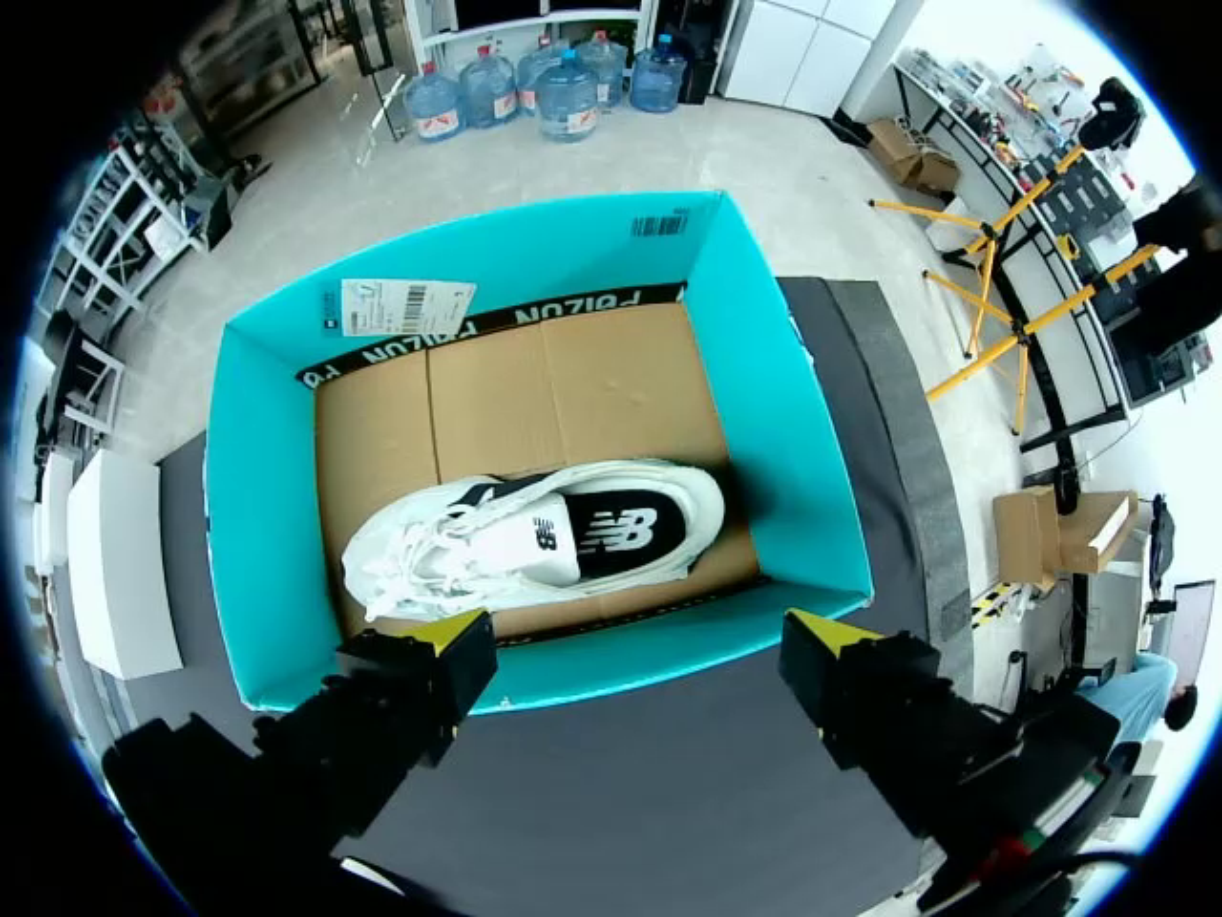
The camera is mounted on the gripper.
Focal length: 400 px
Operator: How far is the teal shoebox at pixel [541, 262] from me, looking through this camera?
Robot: Looks like 26.7 centimetres.
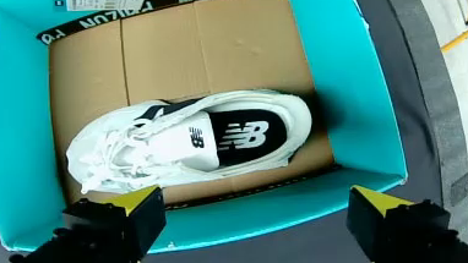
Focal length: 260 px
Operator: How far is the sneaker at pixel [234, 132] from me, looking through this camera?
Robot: Looks like 27.9 centimetres.
